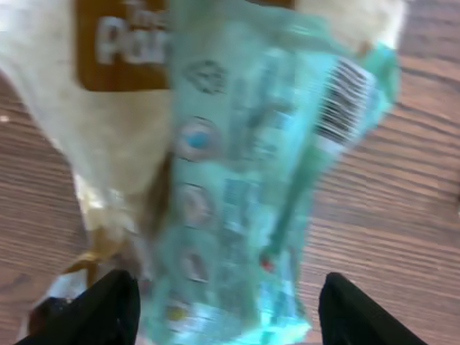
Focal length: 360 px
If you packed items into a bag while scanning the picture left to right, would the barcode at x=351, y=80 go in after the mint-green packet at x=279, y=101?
yes
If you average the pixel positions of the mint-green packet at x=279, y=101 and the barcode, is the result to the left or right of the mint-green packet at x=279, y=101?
right
